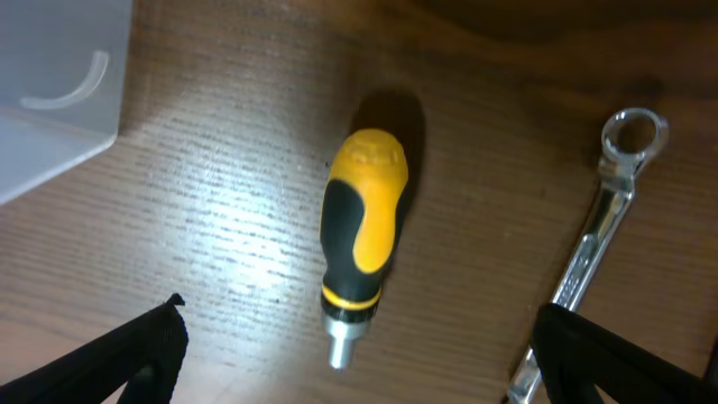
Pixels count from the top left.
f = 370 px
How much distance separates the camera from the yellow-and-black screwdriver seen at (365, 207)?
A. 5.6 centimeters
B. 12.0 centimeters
B.
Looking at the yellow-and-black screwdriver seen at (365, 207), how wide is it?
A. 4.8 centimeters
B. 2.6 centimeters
B.
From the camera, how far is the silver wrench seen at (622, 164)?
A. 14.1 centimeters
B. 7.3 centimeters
A.
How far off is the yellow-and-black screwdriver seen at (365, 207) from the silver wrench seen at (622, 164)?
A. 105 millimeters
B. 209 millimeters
A.
